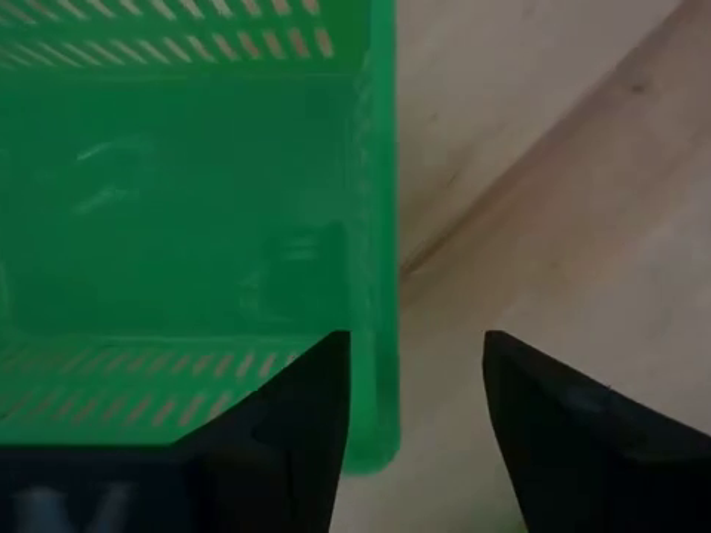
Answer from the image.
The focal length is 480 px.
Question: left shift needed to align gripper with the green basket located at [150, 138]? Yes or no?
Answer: Yes.

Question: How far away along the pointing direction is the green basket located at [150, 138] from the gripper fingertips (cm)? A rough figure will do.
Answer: 6

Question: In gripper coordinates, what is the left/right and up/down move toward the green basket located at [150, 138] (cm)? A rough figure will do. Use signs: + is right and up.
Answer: -8, 4

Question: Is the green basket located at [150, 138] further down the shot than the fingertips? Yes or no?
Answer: No.

